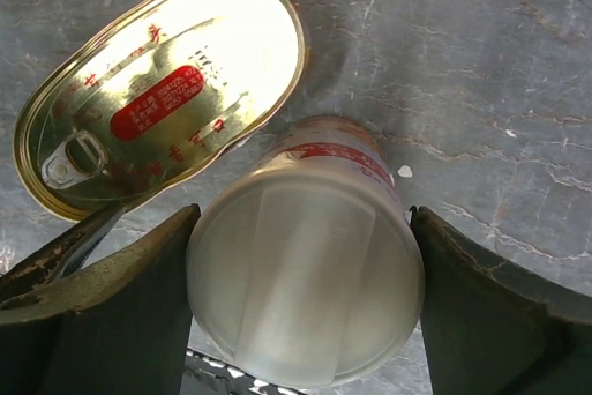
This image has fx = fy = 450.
Query: Taking the top-left corner as the origin, which would have the maximum y pixel coordinate, the white-lidded can at [305, 260] or the oval gold can at [197, 66]?
Result: The white-lidded can
Query: Does moving the white-lidded can at [305, 260] leftward, as the camera sees it, eat into the gap between it and the oval gold can at [197, 66]?
Result: Yes
Query: If a robot mixed up left and right and fetched what it thought was the right one of the white-lidded can at [305, 260] and the oval gold can at [197, 66] in this image, which would it bring, the oval gold can at [197, 66] or the white-lidded can at [305, 260]?
Result: The oval gold can
Query: If the white-lidded can at [305, 260] were perfectly sharp in this shot, would any blur on the oval gold can at [197, 66] come from it being in front of the focus or behind the focus?
Result: Behind the focus
Query: If the true camera distance of the white-lidded can at [305, 260] were mistakenly recorded as the distance of the oval gold can at [197, 66], would the recorded value for the oval gold can at [197, 66] be too high or too low?
Result: Too low
